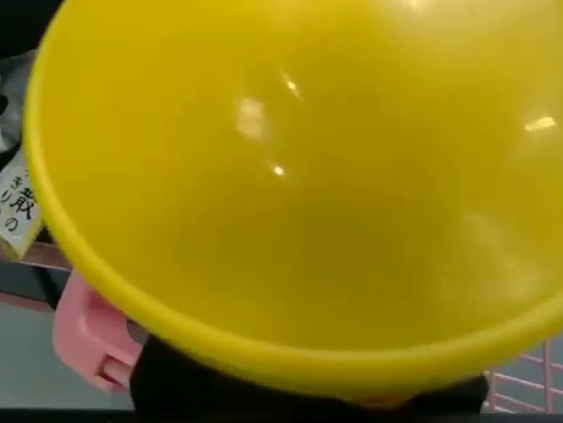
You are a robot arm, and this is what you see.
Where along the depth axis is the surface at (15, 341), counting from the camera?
~95.0 cm

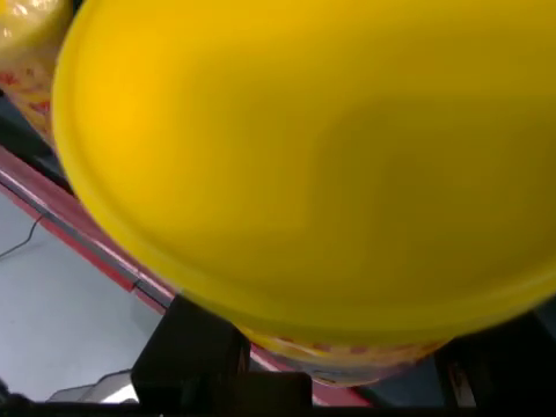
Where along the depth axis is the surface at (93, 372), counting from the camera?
~118.1 cm

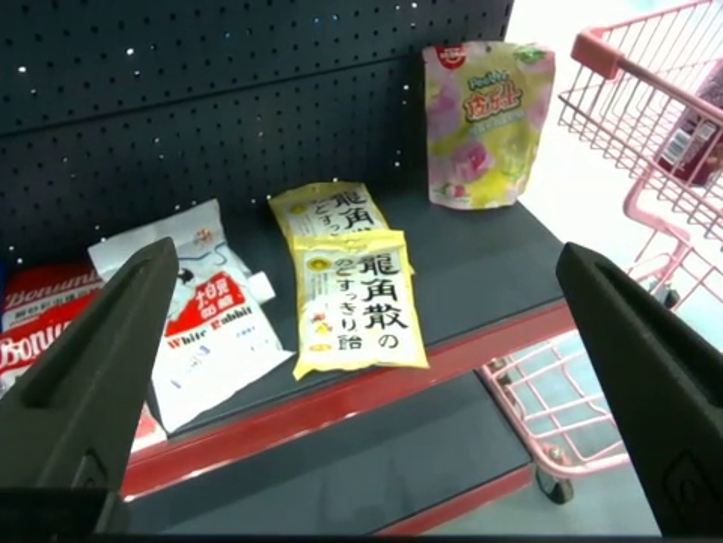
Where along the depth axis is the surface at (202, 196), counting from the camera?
~61.4 cm

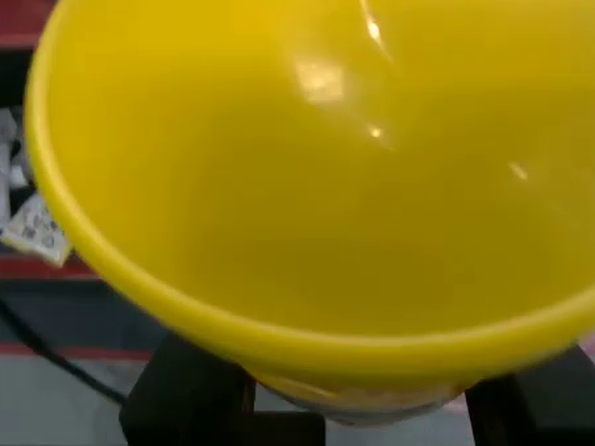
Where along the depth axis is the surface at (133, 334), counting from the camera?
~100.4 cm

